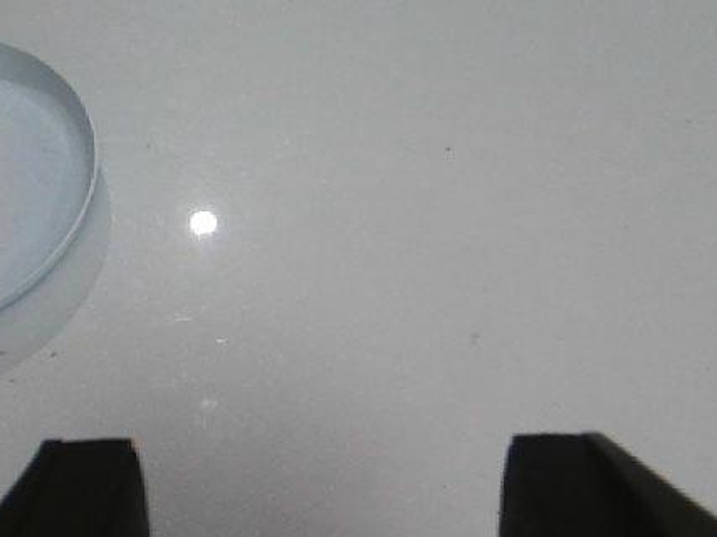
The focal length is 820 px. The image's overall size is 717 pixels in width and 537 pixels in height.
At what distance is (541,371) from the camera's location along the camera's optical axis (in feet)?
1.30

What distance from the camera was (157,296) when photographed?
39.8 cm

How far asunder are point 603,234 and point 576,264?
25 mm

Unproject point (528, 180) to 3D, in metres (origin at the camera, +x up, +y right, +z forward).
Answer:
(0.047, 0.090, 0.449)

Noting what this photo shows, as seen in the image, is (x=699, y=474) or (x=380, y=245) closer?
(x=699, y=474)

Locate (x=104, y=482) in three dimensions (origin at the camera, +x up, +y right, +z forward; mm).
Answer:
(-26, -31, 99)

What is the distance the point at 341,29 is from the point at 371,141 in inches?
3.35

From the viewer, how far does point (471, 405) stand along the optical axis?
0.38 m

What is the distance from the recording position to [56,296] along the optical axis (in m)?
0.39

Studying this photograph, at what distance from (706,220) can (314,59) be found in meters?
0.23

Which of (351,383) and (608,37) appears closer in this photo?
(351,383)

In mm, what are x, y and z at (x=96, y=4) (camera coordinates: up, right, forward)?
(158, -157, 490)

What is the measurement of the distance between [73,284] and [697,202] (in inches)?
12.76

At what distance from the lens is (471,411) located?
0.38m

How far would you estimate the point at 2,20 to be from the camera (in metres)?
0.48

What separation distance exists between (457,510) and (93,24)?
341 millimetres

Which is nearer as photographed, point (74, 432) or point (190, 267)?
point (74, 432)

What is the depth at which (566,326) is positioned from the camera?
40.7 centimetres

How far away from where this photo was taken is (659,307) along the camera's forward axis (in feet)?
1.37

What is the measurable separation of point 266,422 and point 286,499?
36 millimetres

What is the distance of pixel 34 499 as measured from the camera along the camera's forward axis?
0.10 m

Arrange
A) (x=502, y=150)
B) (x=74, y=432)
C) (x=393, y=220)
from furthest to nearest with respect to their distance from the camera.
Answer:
(x=502, y=150)
(x=393, y=220)
(x=74, y=432)

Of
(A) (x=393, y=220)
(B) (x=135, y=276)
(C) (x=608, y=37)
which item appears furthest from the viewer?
(C) (x=608, y=37)
